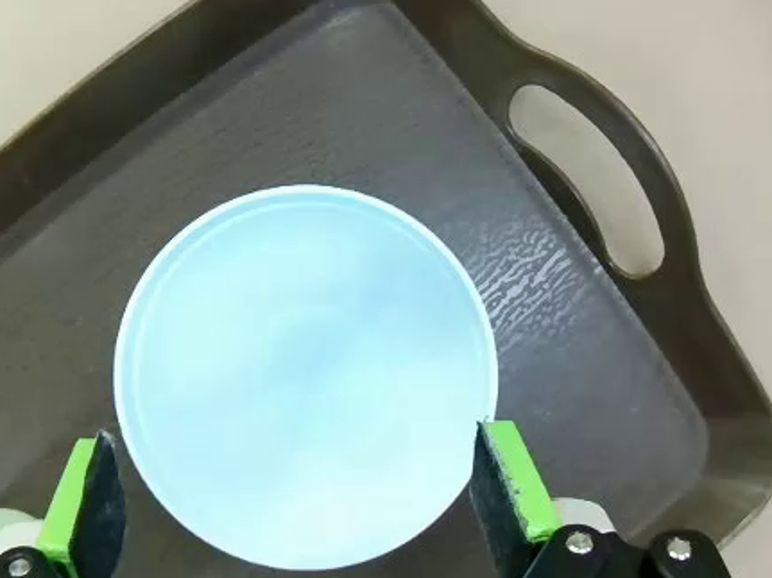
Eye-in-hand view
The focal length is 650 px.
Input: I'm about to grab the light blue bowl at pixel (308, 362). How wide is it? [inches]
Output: 4.4
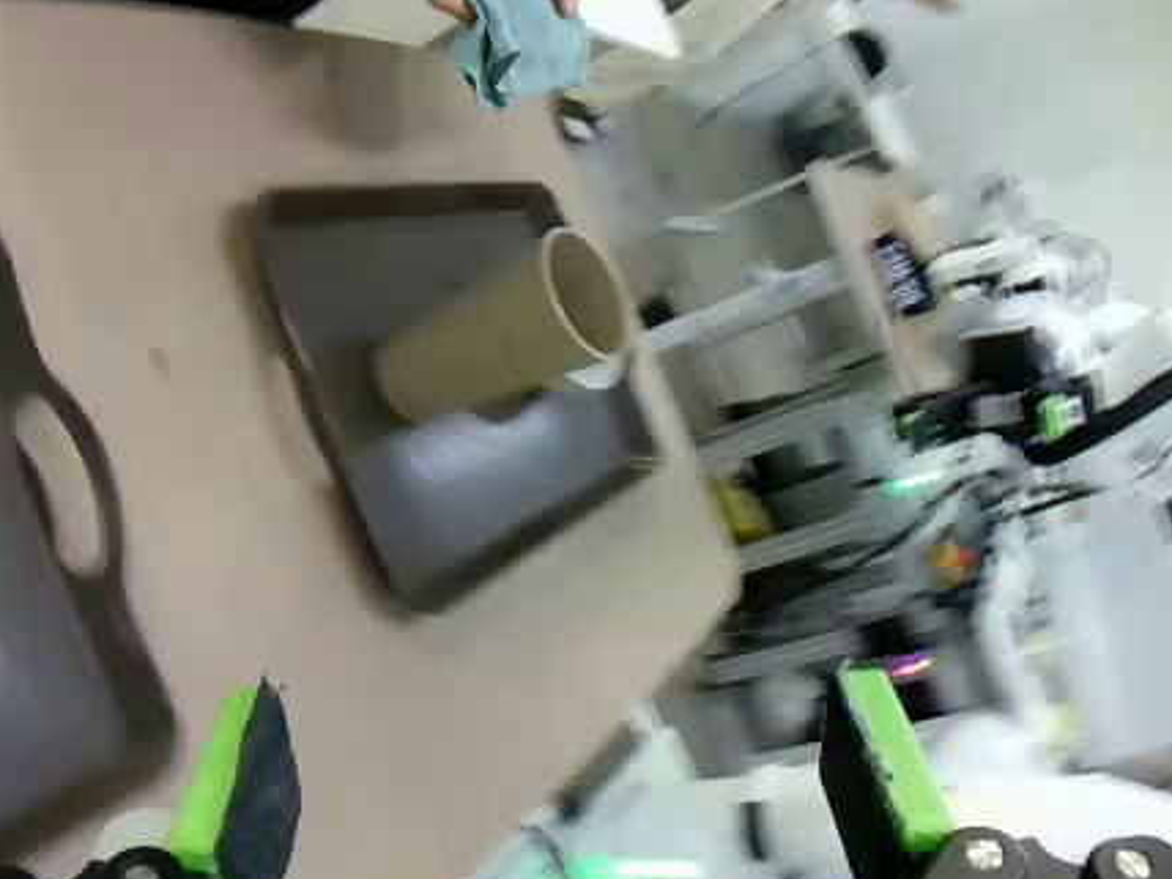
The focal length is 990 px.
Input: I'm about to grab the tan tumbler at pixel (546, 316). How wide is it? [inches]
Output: 2.9
